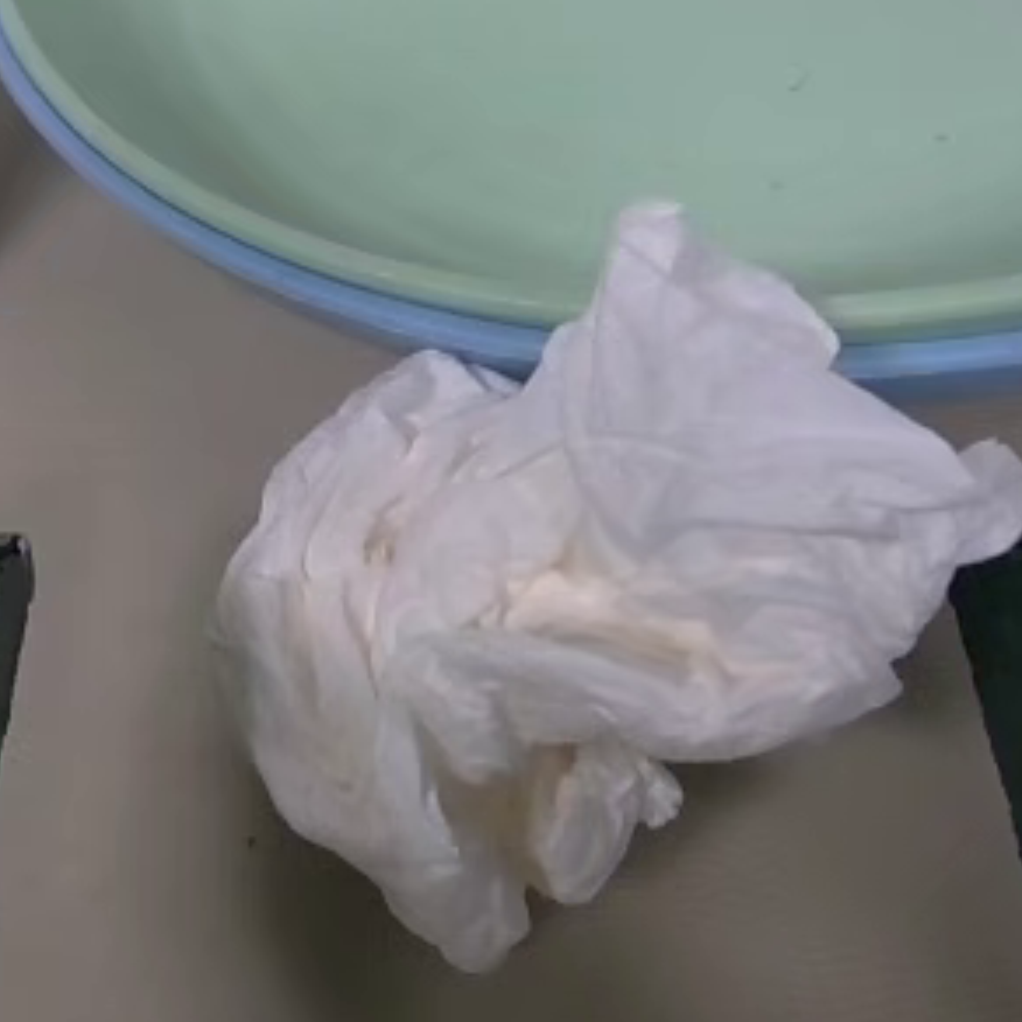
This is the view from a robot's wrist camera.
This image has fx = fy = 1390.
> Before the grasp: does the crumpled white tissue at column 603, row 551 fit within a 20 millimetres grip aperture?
no
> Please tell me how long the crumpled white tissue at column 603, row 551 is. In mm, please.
51 millimetres
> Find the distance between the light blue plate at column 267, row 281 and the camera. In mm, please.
115 millimetres
